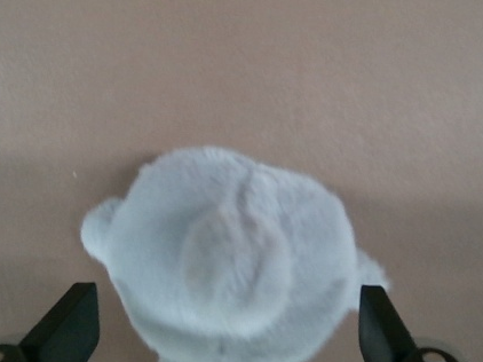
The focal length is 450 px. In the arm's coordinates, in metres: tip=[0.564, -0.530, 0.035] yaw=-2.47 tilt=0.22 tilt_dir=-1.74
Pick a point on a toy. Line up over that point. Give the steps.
Toy: pixel (229, 264)
Spot straight below the gripper: (227, 305)
Offset right in the image ~ 0.001 m
Offset up in the image ~ 0.016 m
Image right, in the arm's axes = (cos(yaw), sin(yaw)) = (cos(-2.47), sin(-2.47)) = (-0.783, -0.622)
Image up, in the arm's axes = (-sin(yaw), cos(yaw)) = (0.622, -0.783)
Move = offset right * image right + offset up * image up = 0.001 * (-0.783, -0.622) + 0.016 * (0.622, -0.783) = (0.009, -0.013) m
New position = tip + move = (0.564, -0.530) + (0.009, -0.013) = (0.573, -0.543) m
Distance to move = sqrt(0.009**2 + (-0.013)**2) = 0.016 m
Lined up already (within 0.02 m)? 0.016 < 0.02, so yes
